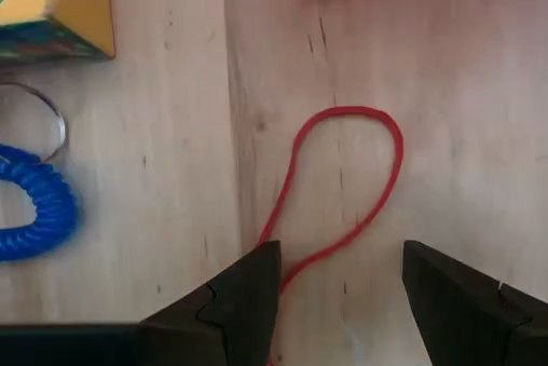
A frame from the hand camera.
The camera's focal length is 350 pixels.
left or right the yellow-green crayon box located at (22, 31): left
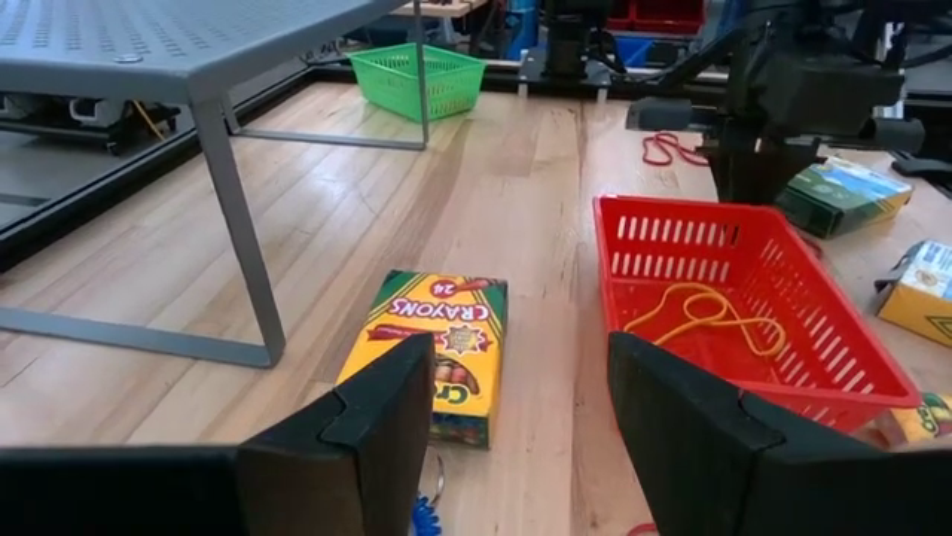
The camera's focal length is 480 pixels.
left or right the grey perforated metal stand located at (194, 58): left
